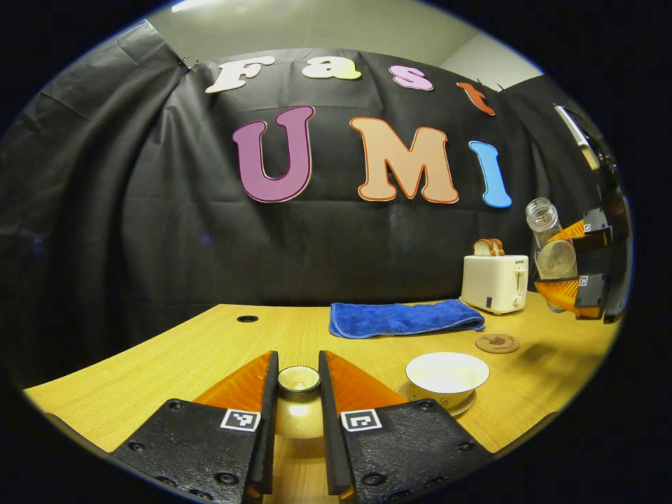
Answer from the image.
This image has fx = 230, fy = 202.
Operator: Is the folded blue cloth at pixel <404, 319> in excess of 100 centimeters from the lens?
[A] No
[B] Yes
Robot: [A]
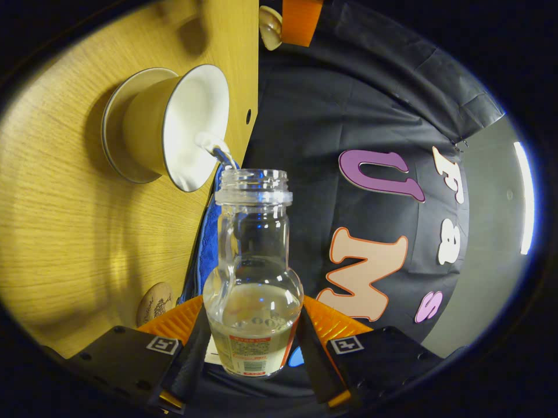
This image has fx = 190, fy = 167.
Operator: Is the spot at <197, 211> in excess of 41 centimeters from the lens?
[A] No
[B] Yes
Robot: [A]
